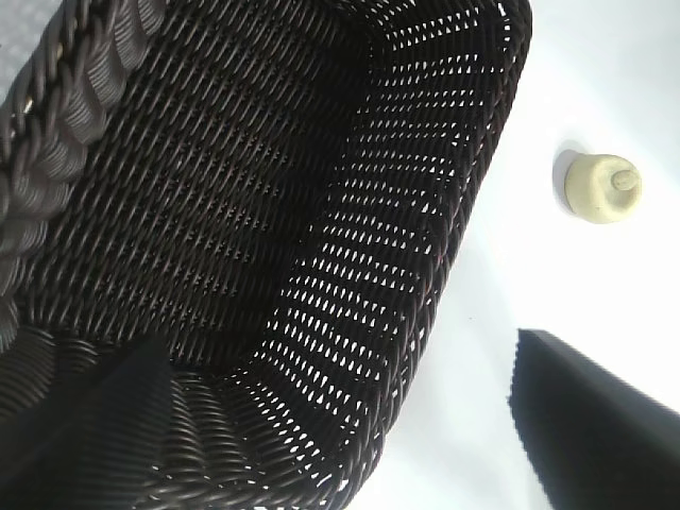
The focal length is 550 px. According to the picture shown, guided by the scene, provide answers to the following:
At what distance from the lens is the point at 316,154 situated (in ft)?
1.109

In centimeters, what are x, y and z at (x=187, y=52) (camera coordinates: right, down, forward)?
(-8.5, -10.0, 29.4)

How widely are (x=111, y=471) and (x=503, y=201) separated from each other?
0.384 meters

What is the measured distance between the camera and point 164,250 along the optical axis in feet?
0.971

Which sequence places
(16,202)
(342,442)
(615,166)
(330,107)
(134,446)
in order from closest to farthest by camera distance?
(134,446) < (16,202) < (342,442) < (330,107) < (615,166)

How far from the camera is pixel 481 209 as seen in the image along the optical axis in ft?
1.388

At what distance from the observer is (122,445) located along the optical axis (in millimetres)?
97

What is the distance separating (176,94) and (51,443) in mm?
249

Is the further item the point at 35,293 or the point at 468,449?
the point at 468,449

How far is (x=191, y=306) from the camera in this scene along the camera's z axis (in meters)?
0.307

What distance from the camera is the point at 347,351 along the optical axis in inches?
11.08

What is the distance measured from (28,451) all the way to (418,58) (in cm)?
30.1

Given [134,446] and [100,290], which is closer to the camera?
[134,446]

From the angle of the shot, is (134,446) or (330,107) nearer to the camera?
(134,446)

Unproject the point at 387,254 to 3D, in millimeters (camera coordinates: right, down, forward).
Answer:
(21, 7, 289)

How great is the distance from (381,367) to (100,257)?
15.2 centimetres

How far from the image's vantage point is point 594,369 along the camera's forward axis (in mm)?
102

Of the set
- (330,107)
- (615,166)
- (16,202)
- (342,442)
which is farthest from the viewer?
(615,166)

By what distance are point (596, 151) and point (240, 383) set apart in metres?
0.365

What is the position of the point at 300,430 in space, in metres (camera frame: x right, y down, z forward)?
(-0.023, 0.094, 0.271)

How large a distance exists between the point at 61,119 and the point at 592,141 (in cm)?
43.2

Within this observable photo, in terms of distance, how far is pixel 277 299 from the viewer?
0.332 meters

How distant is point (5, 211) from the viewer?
0.169 meters
